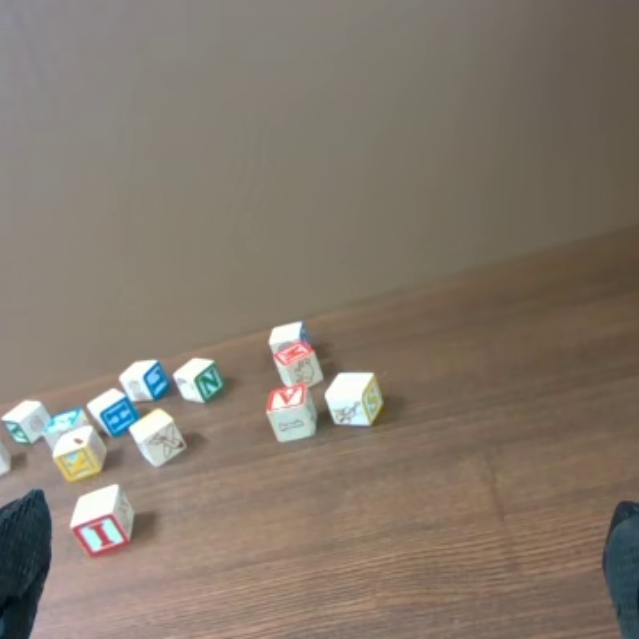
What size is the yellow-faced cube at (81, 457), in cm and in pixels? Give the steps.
Actual span: about 4.1 cm
Edges: (71, 431), (89, 475)
Apparent span = sqrt((89 - 71)^2 + (475 - 431)^2) = 48 px
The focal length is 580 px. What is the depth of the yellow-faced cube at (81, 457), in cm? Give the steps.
Distance from the camera = focal length * actual span / apparent span = 580 * 4.1 / 48 = 49.5 cm
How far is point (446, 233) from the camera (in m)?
0.612
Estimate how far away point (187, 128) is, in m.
0.557
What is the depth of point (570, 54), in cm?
53.8
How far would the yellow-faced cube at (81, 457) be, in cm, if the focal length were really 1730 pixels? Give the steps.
Distance from the camera = focal length * actual span / apparent span = 1730 * 4.1 / 48 = 147.8 cm
